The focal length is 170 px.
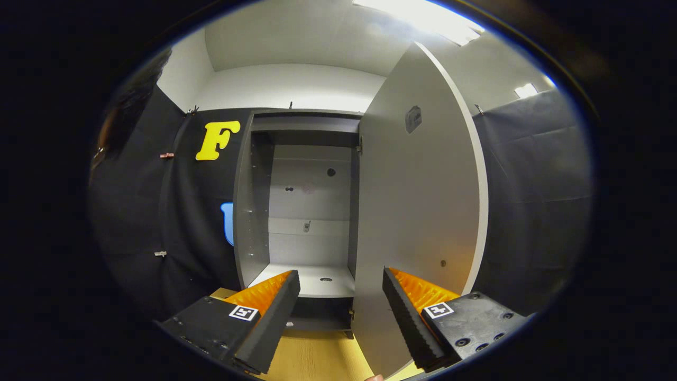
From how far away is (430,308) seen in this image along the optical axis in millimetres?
64

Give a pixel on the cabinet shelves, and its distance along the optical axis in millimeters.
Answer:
[309,201], 701 millimeters

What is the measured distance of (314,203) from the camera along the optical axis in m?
0.704

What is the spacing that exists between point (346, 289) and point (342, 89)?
4.861ft

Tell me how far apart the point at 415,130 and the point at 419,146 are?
0.087 ft

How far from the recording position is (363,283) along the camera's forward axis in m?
0.373

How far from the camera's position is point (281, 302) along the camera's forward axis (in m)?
0.091

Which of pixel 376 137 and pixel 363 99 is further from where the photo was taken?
pixel 363 99

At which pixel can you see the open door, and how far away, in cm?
[418,201], 18.9 cm

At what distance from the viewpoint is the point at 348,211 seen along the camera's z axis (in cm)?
72.4

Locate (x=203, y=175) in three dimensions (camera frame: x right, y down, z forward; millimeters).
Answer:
(-742, -119, 702)

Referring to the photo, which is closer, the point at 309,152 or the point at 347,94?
the point at 309,152

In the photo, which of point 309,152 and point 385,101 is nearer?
point 385,101

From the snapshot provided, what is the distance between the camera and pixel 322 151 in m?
0.719

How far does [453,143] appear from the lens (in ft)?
0.409

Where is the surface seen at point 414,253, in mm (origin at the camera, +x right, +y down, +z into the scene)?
(92, 82, 183)

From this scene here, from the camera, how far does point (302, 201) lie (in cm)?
69.6

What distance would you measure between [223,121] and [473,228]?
1142 millimetres

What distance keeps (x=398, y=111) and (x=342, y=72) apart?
57.78 inches
